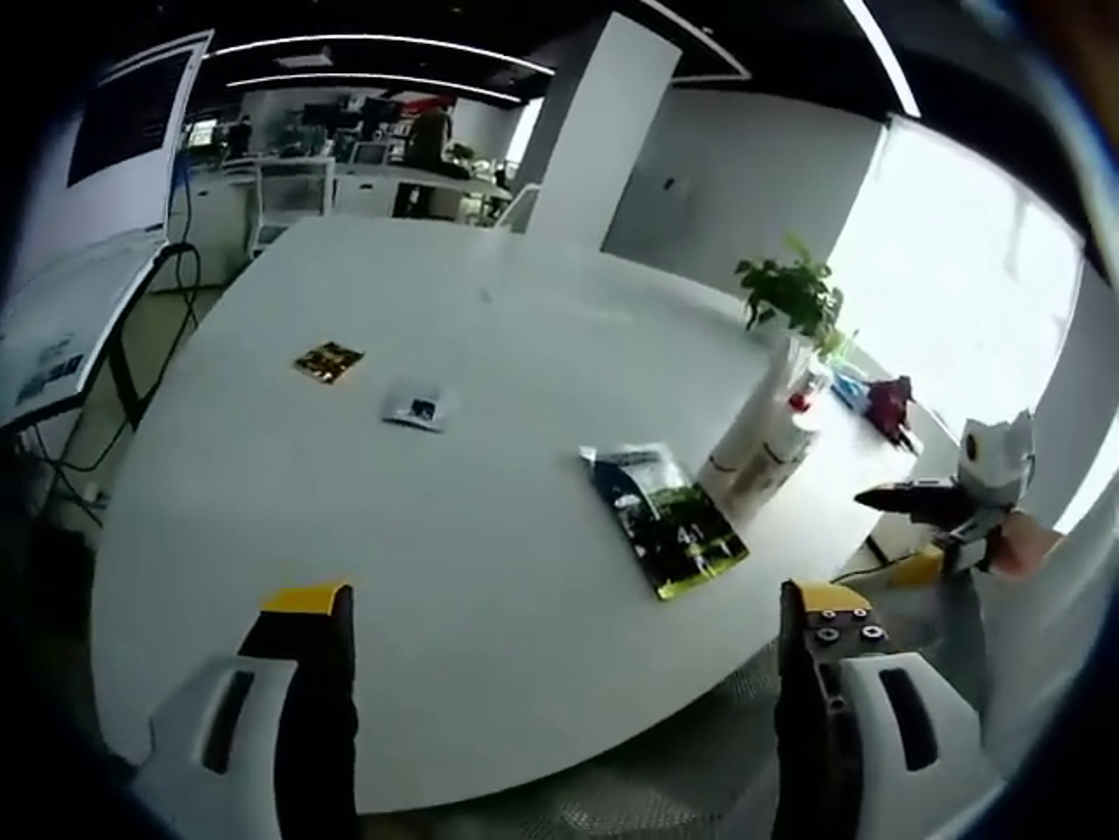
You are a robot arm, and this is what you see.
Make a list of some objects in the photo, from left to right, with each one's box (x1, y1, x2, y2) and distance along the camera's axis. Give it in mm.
computer monitor: [350, 142, 388, 166], 2696 mm
small white packet: [381, 380, 451, 432], 335 mm
white office chair: [493, 184, 540, 233], 1869 mm
green potted plant: [736, 236, 843, 355], 870 mm

